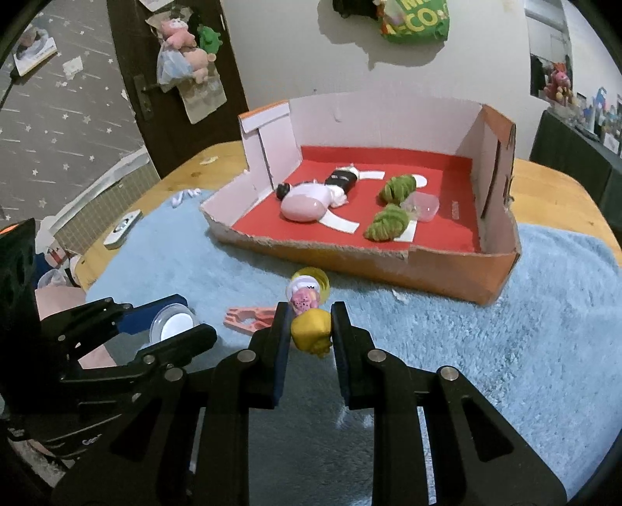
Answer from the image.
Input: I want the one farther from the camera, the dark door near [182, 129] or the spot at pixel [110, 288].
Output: the dark door near [182, 129]
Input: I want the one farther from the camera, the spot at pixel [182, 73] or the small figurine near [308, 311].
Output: the spot at pixel [182, 73]
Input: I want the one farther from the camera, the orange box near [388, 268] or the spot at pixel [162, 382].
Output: the orange box near [388, 268]
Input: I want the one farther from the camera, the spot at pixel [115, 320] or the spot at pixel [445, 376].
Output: the spot at pixel [115, 320]
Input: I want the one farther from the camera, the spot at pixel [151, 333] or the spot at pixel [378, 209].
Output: the spot at pixel [378, 209]
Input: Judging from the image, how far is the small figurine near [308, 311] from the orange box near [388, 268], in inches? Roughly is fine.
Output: 3in
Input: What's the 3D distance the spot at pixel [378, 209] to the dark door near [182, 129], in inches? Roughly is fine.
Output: 50in
